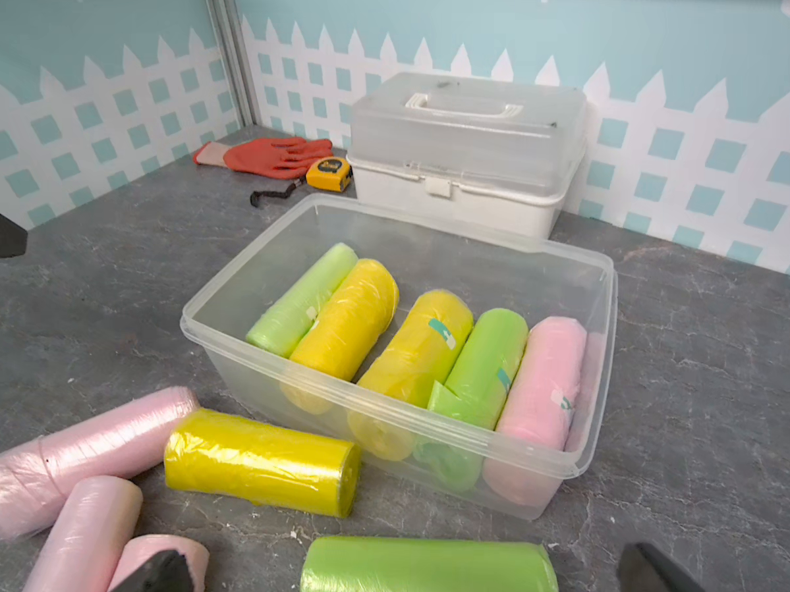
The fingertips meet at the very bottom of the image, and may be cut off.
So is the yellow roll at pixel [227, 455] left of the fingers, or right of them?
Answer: left
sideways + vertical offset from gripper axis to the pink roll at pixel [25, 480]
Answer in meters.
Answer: 0.252 m left, 0.126 m down
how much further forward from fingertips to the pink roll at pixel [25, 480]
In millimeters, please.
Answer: roughly 158 mm
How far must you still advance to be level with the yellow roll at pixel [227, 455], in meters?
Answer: roughly 0.172 m
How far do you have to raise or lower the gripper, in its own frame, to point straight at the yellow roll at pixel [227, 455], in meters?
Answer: 0.117 m down
